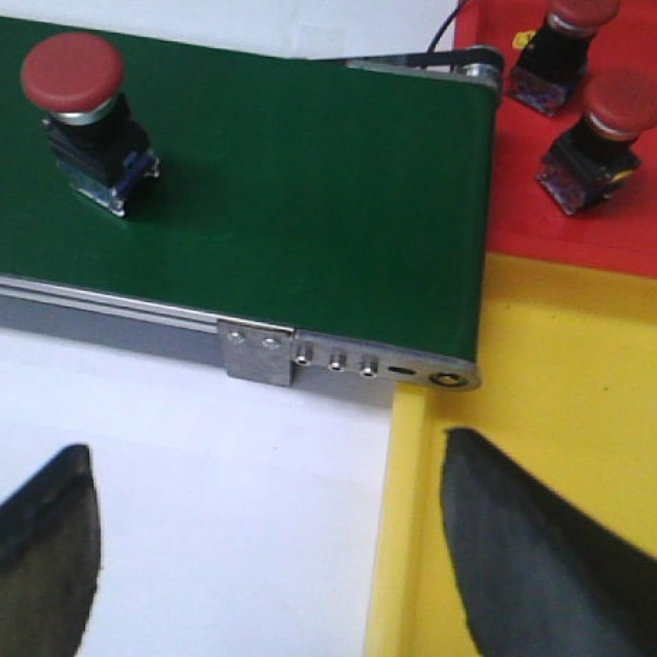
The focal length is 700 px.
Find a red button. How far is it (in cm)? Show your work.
Pixel: (73, 71)
Endpoints: (21, 72), (122, 72)
Size in pixels = 122 - 21 = 101 px
Actual size ≈ 3.7 cm
Depth = focal length × actual size / size in pixels = 700 × 3.7 / 101 = 25.6 cm
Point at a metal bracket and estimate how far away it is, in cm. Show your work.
Pixel: (256, 348)
Endpoints: (221, 348), (289, 356)
Size in pixels = √((289 - 221)² + (356 - 348)²) = 68 px
Actual size ≈ 3.3 cm
Depth = focal length × actual size / size in pixels = 700 × 3.3 / 68 = 34.0 cm
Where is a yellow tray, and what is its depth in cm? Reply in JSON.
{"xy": [599, 393], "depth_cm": 35.0}
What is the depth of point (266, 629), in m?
0.309
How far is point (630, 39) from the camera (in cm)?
45.4
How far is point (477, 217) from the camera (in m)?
0.318
